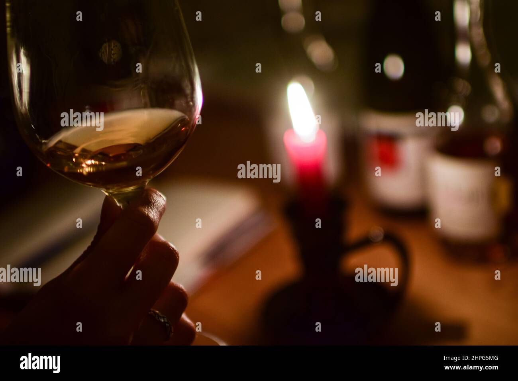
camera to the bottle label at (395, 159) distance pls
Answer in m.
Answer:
0.657 m
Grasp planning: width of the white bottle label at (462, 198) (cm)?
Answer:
7.0 cm
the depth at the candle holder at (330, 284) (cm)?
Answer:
56.3 cm
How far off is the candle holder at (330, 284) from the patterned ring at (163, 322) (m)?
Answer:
0.149 m
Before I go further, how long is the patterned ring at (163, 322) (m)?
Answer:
0.019 m
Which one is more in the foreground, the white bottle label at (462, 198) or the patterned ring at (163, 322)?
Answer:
the patterned ring
